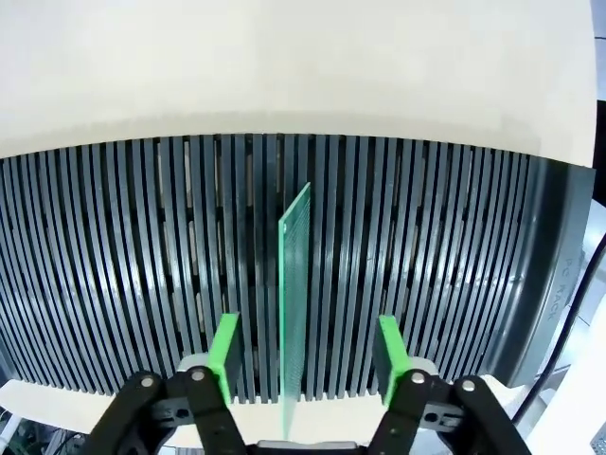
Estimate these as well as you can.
### depth from camera for pixel (194, 293)
Reply in plain English.
Pixel (194, 293) has a depth from the camera of 18.8 centimetres.

### Pixel (197, 300) is how far from the camera? Reply in plain English.
The scene depth at pixel (197, 300) is 19.3 centimetres.

### Depth to the slotted rack seen at (114, 246), please. Reply in plain English.
In this image, the depth of the slotted rack seen at (114, 246) is roughly 17.6 centimetres.

### How far into the scene is pixel (206, 151), counting from the camera? Reply in plain English.
By my estimate, pixel (206, 151) is 16.3 centimetres from the camera.

